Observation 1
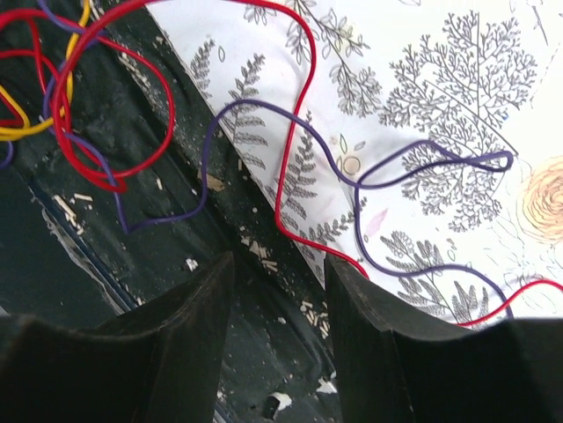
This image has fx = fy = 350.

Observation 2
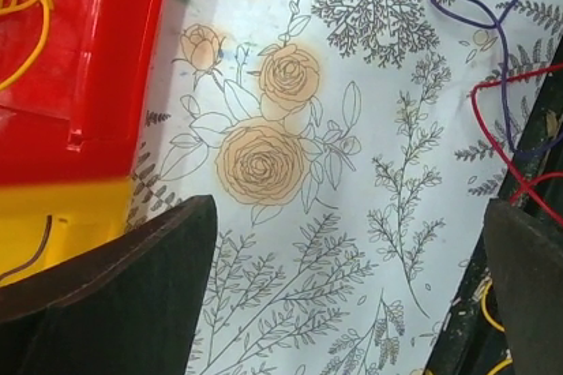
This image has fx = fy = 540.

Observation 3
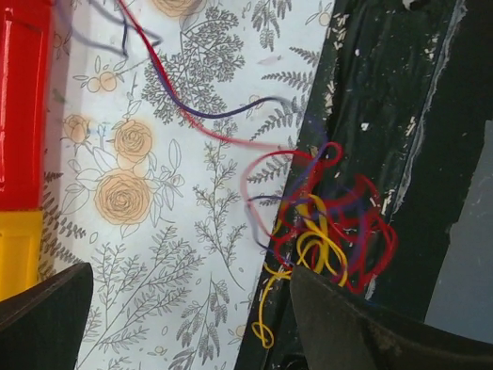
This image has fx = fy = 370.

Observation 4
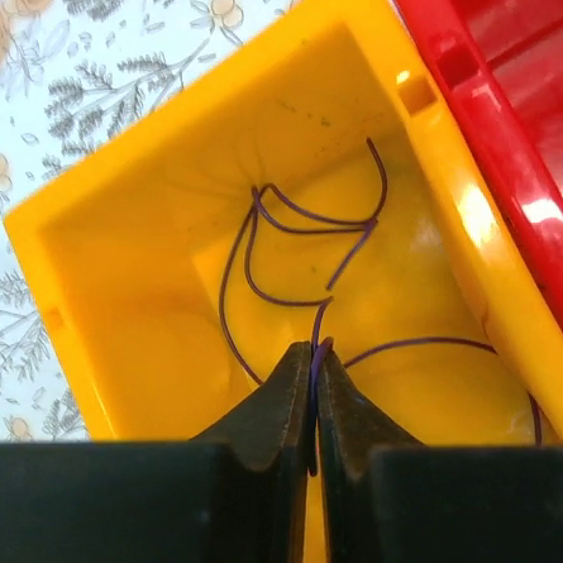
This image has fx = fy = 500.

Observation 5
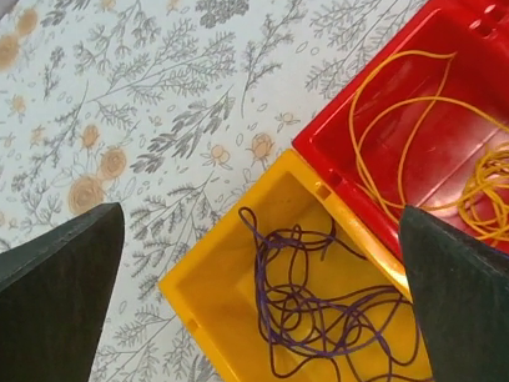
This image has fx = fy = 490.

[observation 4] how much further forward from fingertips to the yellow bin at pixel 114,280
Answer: Around 18mm
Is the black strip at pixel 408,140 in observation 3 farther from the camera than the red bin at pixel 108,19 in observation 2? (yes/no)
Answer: Yes
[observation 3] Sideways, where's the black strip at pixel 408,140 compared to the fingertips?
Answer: Right: 163mm
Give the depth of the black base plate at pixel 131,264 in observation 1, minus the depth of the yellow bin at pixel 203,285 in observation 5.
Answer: -148mm
